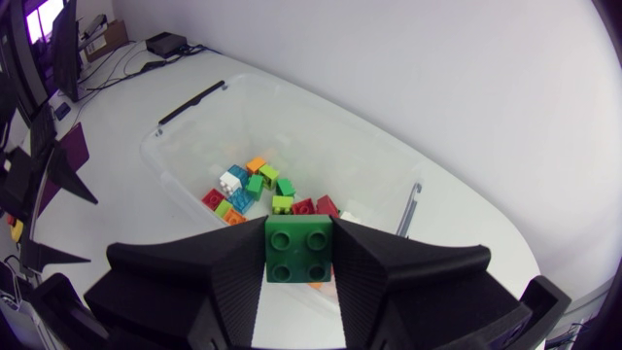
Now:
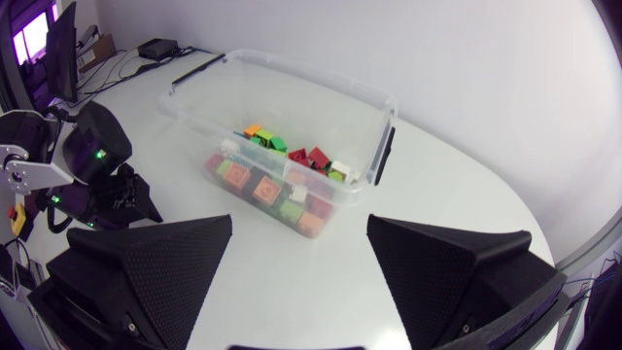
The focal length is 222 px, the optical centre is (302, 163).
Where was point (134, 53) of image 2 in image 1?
[142, 47]
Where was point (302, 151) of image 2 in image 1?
[309, 202]
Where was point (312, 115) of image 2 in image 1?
[324, 161]
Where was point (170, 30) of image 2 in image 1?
[180, 25]
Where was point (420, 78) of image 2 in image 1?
[448, 111]
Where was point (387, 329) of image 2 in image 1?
out of view
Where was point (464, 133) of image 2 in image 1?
[484, 174]
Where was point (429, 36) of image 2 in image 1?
[465, 66]
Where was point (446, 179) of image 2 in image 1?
[460, 227]
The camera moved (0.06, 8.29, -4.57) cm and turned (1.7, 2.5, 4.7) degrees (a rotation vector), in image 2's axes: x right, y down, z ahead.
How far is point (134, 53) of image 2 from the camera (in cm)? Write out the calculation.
Match in image 1: (142, 47)
Lens distortion: too large to triangulate
Depth by eye: about 81.8 cm
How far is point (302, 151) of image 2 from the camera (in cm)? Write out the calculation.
Match in image 1: (309, 202)
Lens distortion: small
With the camera's turn undone = (309, 202) rotated by (-1.7, -2.5, -4.7) degrees = (303, 208)
Disparity in y = 208 - 151 = 57 px
Pixels from centre = 208 - 163 = 45 px
Depth = (focal length * move down - pixels from centre * move ahead) / disparity = (222 * 8.29 - 45 * (-4.57)) / 57 = (1840.38 - (-205.65)) / 57 = 2046.03 / 57 = 35.9 cm
